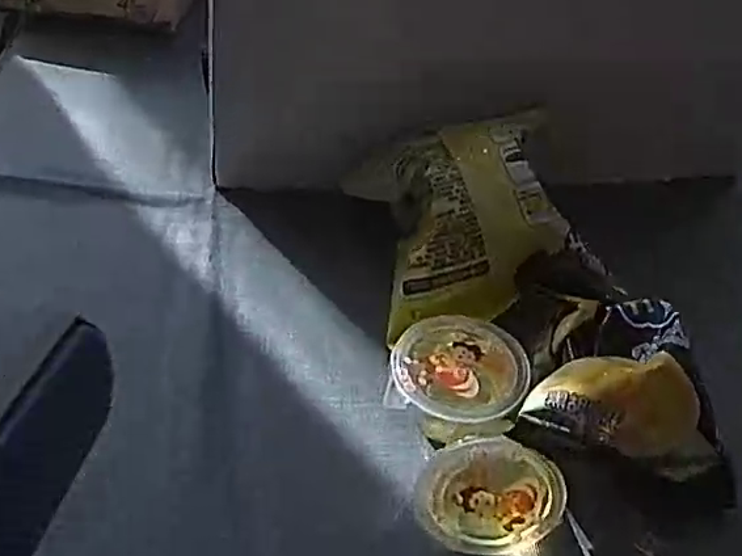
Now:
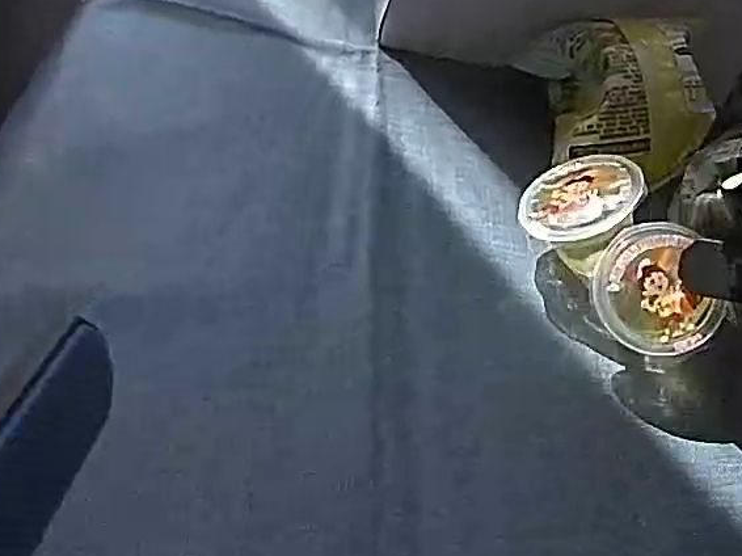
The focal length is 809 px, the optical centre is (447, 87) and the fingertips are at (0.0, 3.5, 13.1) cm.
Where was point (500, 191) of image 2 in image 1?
[341, 337]
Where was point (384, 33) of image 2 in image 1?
[219, 175]
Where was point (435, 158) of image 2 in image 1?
[271, 310]
